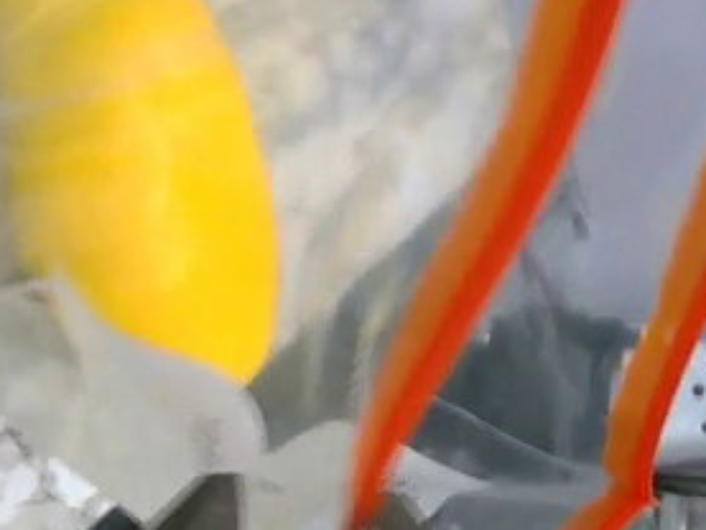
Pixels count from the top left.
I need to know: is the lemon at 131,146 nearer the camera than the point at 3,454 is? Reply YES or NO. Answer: YES
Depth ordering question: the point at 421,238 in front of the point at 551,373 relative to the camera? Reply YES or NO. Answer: NO
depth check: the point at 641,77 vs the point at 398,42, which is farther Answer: The point at 641,77
